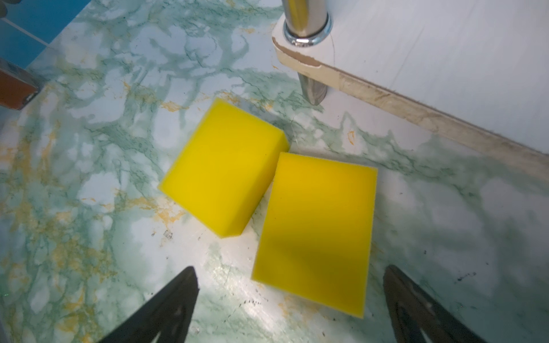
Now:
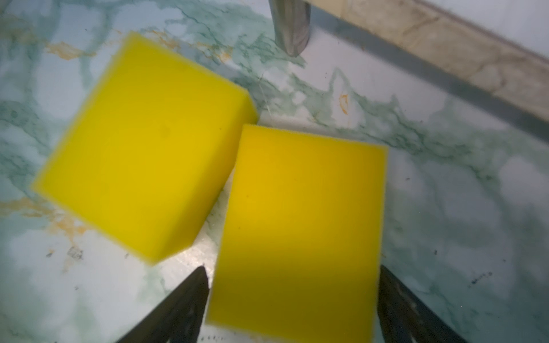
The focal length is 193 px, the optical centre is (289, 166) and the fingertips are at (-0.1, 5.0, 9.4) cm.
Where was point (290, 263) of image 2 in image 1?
[307, 244]
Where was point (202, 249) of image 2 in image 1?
[248, 237]
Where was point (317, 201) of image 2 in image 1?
[326, 203]
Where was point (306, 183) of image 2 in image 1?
[319, 191]
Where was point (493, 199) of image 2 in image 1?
[476, 212]
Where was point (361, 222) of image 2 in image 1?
[357, 219]
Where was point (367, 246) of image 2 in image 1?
[360, 236]
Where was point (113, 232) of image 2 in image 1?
[199, 216]
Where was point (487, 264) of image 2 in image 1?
[472, 265]
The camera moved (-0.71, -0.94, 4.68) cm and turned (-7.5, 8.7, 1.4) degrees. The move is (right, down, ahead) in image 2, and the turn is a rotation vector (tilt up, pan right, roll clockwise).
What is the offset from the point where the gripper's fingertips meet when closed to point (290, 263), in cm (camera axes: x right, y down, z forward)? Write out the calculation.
Same point in image 1: (307, 244)
Lens distortion: small
With the camera's turn undone = (307, 244) rotated by (7.5, -8.7, -1.4) degrees = (279, 216)
Parallax in y = 216 - 263 = -47 px
Pixels from centre = 216 - 166 = 50 px
Depth = (focal length * move down - pixels from centre * move ahead) / parallax = (193 * (-0.94) - 50 * 4.68) / (-47) = (-181.42 - 234) / (-47) = -415.42 / (-47) = 8.8 cm
Right of the camera ~ 0.0 cm
Down from the camera ~ 4.2 cm
From the fingertips = (right, down, depth) - fingertips = (0.0, 4.2, 8.8) - (-0.1, 5.0, 9.4) = (0.1, -0.8, -0.6) cm
Is that point where the fingertips would close? maybe
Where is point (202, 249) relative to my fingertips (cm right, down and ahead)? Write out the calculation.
Same point in image 1: (248, 237)
Lens distortion: small
With the camera's turn undone = (248, 237) rotated by (7.5, -8.7, -1.4) degrees = (220, 213)
Parallax in y = 213 - 249 = -36 px
Pixels from centre = 213 - 166 = 47 px
Depth = (focal length * move down - pixels from centre * move ahead) / parallax = (193 * (-0.94) - 47 * 4.68) / (-36) = (-181.42 - 219.96) / (-36) = -401.38 / (-36) = 11.1 cm
Right of the camera ~ -5.1 cm
Down from the camera ~ 4.5 cm
From the fingertips = (right, down, depth) - fingertips = (-5.1, 4.5, 11.1) - (-0.1, 5.0, 9.4) = (-5.0, -0.5, 1.7) cm
Is that point where the fingertips would close? no
